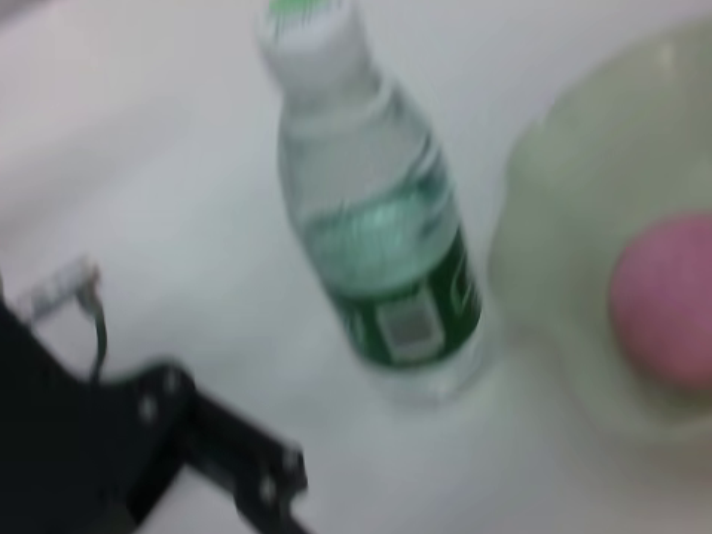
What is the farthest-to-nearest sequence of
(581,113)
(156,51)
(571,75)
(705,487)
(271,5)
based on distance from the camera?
(156,51) → (571,75) → (581,113) → (705,487) → (271,5)

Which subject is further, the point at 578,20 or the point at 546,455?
the point at 578,20

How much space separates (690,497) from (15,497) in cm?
23.1

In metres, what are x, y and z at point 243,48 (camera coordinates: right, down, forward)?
(-0.071, -0.139, 0.574)

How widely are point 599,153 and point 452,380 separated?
0.118 m

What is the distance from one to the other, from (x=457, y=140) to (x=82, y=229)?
0.707ft

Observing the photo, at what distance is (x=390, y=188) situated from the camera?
295 millimetres

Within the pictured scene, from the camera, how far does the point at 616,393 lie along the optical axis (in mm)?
318

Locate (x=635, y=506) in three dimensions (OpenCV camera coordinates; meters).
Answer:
(0.103, 0.088, 0.331)

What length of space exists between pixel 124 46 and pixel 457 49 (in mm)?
235

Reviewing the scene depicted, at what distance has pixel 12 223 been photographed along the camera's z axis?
1.748 feet

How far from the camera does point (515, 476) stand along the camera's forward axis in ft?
1.152

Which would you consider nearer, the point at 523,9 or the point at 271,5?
the point at 271,5

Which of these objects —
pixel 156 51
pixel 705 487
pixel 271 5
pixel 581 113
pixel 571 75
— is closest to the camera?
pixel 271 5

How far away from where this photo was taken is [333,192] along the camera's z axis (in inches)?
11.63

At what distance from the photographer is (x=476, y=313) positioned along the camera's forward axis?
14.13 inches

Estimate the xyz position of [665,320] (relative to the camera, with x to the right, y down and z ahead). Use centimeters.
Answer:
(11.0, 1.9, 31.9)

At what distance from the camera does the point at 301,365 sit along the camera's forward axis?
41.3 cm

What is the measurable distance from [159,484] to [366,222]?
10.9 cm

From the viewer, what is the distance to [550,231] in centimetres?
37.1

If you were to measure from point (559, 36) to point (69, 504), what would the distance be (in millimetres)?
380

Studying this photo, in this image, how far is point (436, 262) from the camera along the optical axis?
12.56 inches

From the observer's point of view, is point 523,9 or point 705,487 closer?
point 705,487
